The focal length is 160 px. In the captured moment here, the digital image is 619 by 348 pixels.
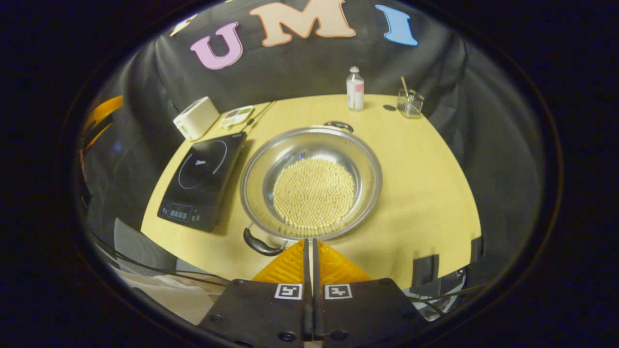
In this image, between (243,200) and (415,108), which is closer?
(243,200)

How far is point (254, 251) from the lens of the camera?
28.3cm

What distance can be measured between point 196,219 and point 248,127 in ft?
1.441

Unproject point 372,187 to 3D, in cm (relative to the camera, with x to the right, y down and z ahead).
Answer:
(11.3, 2.0, 26.7)

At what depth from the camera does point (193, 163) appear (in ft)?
1.338

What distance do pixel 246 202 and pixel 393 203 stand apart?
0.986 feet

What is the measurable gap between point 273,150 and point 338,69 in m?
0.506

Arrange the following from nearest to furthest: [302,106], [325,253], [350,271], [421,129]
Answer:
[350,271]
[325,253]
[421,129]
[302,106]

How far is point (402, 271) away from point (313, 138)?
38.5cm

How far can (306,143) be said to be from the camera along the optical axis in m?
0.368

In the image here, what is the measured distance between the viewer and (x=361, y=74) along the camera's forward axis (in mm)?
498

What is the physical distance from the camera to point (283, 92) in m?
0.616

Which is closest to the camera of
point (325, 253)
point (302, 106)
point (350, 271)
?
point (350, 271)

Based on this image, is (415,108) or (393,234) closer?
(393,234)

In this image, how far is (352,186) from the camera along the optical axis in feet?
1.074

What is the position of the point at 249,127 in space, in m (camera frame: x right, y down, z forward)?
(-0.244, -0.229, 0.560)

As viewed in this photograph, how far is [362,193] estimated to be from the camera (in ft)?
0.966

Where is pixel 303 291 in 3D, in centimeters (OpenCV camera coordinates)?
(-0.3, 7.0, 6.3)

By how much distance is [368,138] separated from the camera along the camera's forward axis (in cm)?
41.4

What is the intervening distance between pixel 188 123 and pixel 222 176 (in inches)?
17.54

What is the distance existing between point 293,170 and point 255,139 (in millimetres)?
235

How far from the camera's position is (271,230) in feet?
0.815
